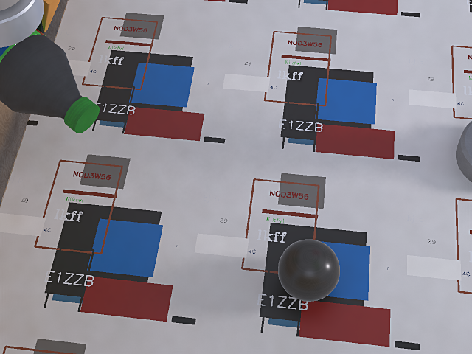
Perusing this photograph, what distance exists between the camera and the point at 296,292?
82.5cm

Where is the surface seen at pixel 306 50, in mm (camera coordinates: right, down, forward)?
(95, -170, 1057)

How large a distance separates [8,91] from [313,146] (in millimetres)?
421

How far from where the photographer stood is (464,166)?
3.056ft

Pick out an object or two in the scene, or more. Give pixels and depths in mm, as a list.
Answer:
- bottle (43, 82): 667 mm

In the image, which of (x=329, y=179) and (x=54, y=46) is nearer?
(x=54, y=46)

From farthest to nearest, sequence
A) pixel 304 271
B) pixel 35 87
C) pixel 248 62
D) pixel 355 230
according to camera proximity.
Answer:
pixel 248 62 > pixel 355 230 > pixel 304 271 > pixel 35 87

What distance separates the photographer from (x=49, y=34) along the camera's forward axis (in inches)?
44.52

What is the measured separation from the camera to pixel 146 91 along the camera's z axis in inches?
40.30

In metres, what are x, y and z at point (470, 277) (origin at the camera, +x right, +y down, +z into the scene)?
(0.261, 0.112, 0.875)

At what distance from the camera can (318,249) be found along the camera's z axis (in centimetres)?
82.5

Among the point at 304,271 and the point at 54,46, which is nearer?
the point at 54,46

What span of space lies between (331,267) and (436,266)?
140 mm

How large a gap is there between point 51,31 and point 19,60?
19.59 inches

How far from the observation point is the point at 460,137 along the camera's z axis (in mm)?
946

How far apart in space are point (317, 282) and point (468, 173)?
0.823 feet

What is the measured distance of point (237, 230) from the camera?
35.90 inches

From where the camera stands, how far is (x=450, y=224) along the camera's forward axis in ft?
2.989
